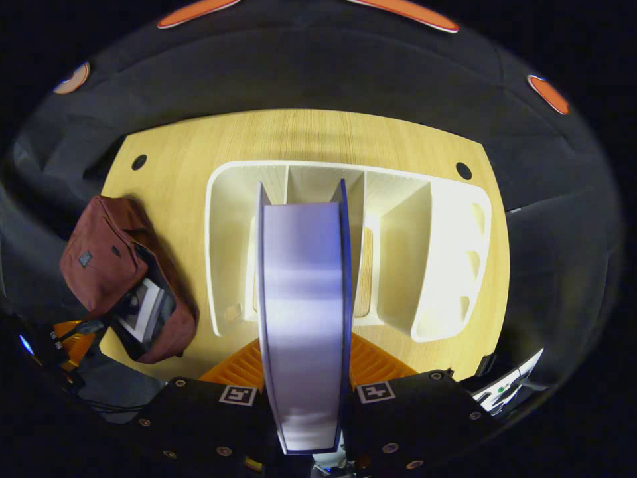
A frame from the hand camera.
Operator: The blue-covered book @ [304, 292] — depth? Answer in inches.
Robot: 3.4 in
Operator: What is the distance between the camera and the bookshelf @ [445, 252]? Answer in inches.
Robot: 8.9 in
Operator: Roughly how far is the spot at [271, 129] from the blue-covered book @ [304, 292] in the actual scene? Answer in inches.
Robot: 19.0 in
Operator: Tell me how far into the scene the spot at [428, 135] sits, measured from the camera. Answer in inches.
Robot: 18.2 in
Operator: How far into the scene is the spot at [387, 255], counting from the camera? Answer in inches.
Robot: 14.0 in
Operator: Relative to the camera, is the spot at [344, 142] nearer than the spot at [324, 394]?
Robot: Nope
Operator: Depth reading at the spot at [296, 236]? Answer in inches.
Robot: 3.5 in
